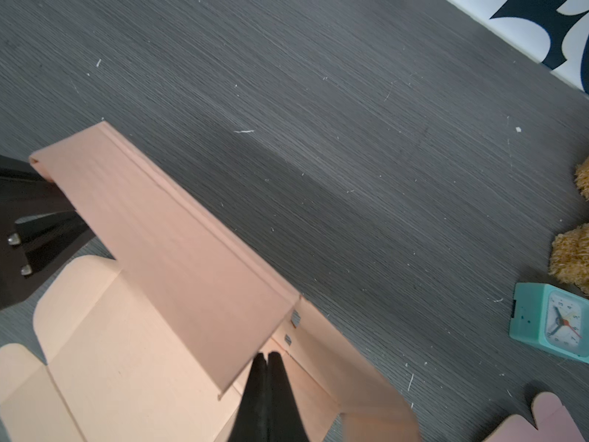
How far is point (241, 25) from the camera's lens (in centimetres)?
31.2

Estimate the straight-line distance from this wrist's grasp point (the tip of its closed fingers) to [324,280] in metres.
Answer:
0.185

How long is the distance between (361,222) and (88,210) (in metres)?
0.254

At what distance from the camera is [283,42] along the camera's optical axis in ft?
1.044

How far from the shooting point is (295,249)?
272 mm

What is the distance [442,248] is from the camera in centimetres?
30.6

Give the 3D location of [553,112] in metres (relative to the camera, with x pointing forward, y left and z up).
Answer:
(0.374, -0.343, 0.136)

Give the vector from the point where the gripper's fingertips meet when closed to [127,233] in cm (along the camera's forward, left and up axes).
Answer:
(0.5, 6.0, 4.6)

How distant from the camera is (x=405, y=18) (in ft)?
1.183

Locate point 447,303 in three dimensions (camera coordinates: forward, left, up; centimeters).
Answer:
(29.4, -16.7, -8.6)

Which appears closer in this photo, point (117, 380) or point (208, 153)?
point (117, 380)

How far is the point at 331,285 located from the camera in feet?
0.895

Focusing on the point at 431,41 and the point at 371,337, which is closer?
the point at 371,337

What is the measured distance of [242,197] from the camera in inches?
10.71

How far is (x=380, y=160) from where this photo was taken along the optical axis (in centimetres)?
31.2

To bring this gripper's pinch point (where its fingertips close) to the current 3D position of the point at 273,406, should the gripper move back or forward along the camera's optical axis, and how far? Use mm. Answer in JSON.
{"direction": "back", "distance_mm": 27}

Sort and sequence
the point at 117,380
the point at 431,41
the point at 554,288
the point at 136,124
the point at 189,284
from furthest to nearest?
the point at 431,41, the point at 554,288, the point at 136,124, the point at 117,380, the point at 189,284

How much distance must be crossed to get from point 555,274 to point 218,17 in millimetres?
497

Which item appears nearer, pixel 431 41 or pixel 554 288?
pixel 554 288

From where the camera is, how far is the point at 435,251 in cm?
30.3

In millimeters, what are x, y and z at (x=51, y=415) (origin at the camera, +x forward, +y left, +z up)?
(194, 215, -162)

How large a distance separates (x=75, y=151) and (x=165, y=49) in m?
0.237

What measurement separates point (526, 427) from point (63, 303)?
47.5 centimetres

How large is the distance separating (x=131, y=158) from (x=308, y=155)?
206mm

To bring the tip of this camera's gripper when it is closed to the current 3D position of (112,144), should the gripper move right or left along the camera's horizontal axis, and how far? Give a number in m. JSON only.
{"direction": "left", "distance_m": 0.087}

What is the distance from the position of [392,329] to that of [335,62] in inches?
12.15

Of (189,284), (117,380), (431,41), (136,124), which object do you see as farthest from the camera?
(431,41)
